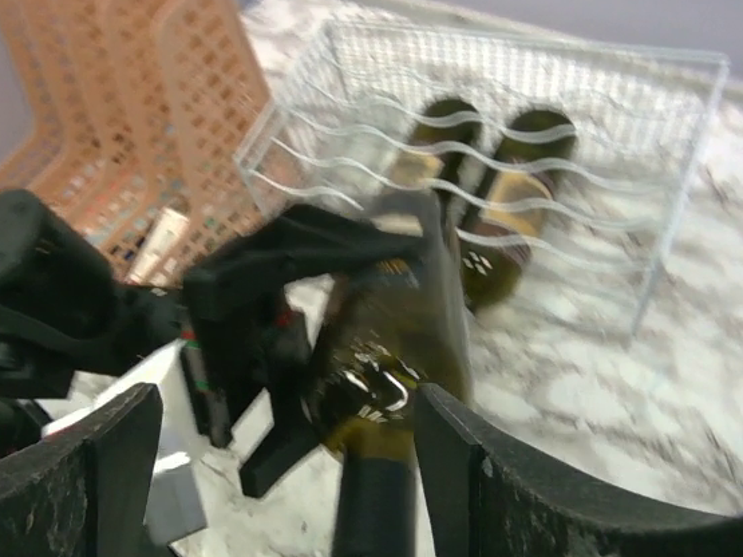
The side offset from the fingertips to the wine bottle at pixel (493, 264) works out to 16.9 cm to the right.
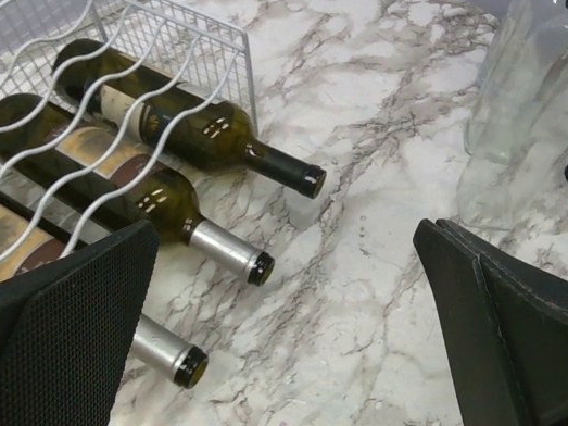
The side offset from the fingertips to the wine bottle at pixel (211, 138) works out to 8.4 cm to the left.
